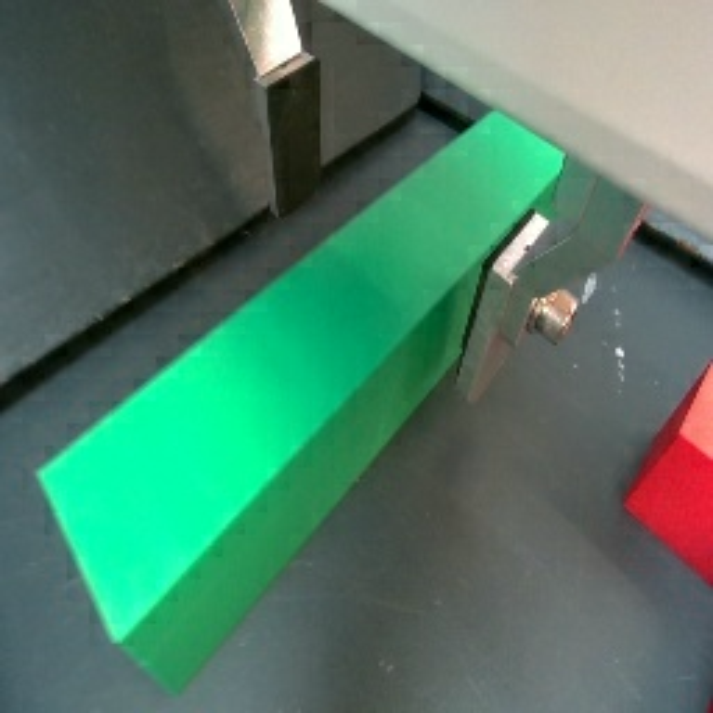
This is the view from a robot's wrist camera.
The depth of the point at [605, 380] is 6.2 inches.
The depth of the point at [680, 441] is 4.4 inches.
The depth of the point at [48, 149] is 5.8 inches.
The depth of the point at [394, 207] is 5.8 inches.
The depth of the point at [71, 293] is 5.9 inches.
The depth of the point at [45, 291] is 5.8 inches.
